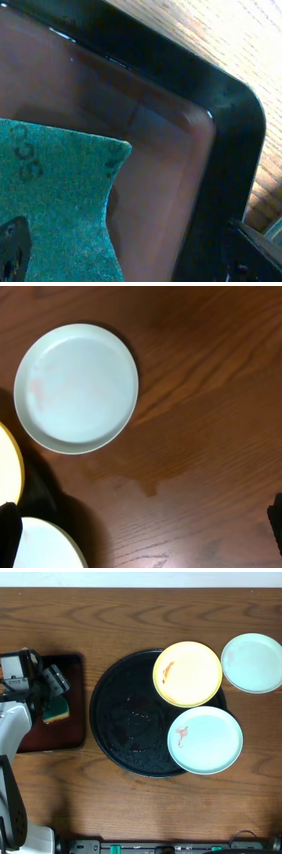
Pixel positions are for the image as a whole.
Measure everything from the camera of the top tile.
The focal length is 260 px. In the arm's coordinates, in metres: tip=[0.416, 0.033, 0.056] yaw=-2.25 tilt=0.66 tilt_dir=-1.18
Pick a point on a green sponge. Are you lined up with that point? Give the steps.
Green sponge: pixel (54, 195)
Where the gripper would land if it went straight down: (98, 214)
Offset right in the image: about -0.022 m
Offset up in the image: about 0.010 m
Image right, in the arm's axes = (cos(yaw), sin(yaw)) = (cos(-2.25), sin(-2.25)) = (-0.628, -0.778)
Image up, in the arm's axes = (-sin(yaw), cos(yaw)) = (0.778, -0.628)
Move = offset right * image right + offset up * image up = -0.022 * (-0.628, -0.778) + 0.010 * (0.778, -0.628) = (0.022, 0.011) m
New position = tip + move = (0.416, 0.033) + (0.022, 0.011) = (0.438, 0.044) m
Distance to move = sqrt(0.022^2 + 0.011^2) = 0.025 m
Lined up (within 0.02 m)? 0.025 >= 0.02, so no
